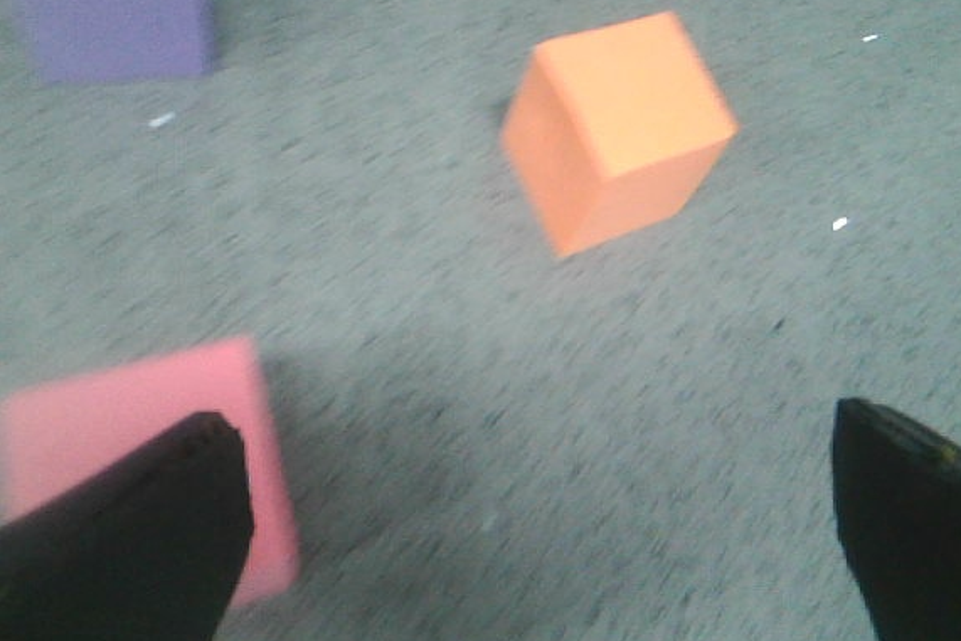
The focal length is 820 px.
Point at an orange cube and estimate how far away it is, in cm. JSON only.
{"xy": [621, 121], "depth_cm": 29.5}
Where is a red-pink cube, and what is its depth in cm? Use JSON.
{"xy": [68, 428], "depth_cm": 20.8}
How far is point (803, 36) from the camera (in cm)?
42.7
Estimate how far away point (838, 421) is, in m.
0.107
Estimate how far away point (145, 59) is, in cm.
31.4
